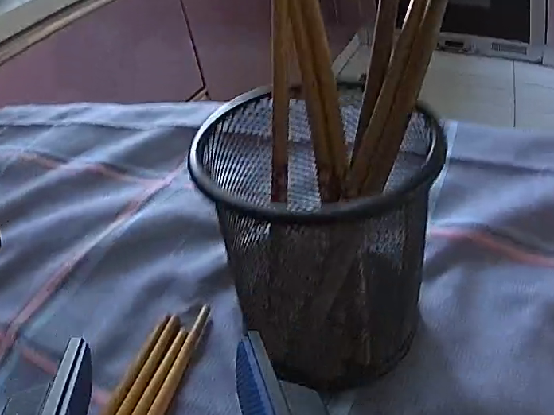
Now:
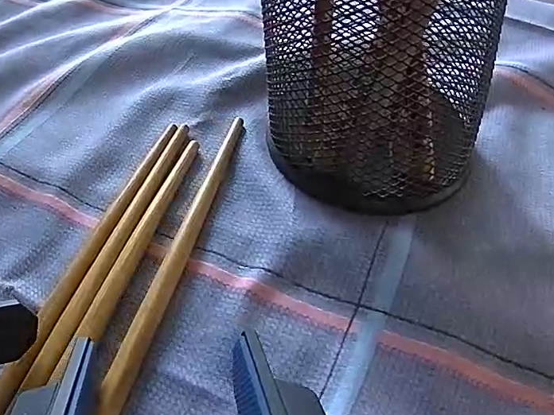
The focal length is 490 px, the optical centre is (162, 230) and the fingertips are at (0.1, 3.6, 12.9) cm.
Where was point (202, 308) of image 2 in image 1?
out of view
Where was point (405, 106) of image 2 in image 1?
[342, 308]
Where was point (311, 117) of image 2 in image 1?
[270, 319]
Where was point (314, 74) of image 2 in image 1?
[271, 286]
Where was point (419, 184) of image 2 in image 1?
[358, 366]
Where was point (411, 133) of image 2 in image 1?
[348, 329]
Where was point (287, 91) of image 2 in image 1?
[248, 301]
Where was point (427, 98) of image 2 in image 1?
[361, 300]
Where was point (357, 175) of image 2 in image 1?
[306, 363]
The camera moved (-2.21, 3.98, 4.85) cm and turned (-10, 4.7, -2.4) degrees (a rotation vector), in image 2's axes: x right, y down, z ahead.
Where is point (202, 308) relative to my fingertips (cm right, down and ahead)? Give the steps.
Match in image 1: out of view, so can't triangulate
Depth by eye ≈ 14.0 cm
Right of the camera = (x − centre x) × depth / focal length = (202 − 162) × 14.0 / 490 = 1.1 cm
Down from the camera = (y − centre y) × depth / focal length = (308 − 230) × 14.0 / 490 = 2.2 cm
From the fingertips = (right, down, depth) − fingertips = (1.1, 2.2, 14.0) − (0.1, 3.6, 12.9) = (1.0, -1.4, 1.1) cm
Would closing now pinch that exact spot? maybe
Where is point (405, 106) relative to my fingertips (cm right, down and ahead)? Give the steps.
Match in image 1: (342, 308)
Lens distortion: too large to triangulate
Depth by eye ≈ 12.1 cm
Right of the camera ≈ 6.8 cm
Down from the camera ≈ -3.5 cm
From the fingertips = (right, down, depth) − fingertips = (6.8, -3.5, 12.1) − (0.1, 3.6, 12.9) = (6.7, -7.1, -0.8) cm
Would closing now pinch that exact spot? no
